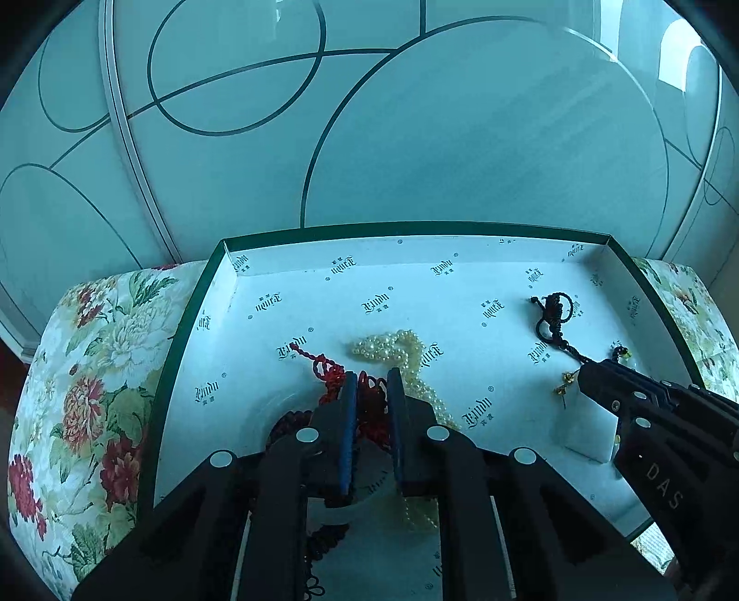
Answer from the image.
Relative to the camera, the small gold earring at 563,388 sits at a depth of 134mm.
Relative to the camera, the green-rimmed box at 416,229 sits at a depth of 185mm.
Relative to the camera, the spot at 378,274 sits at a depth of 197mm.
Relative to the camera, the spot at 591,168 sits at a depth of 195mm.
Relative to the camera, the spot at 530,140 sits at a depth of 186mm.
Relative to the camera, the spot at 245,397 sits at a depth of 137mm.
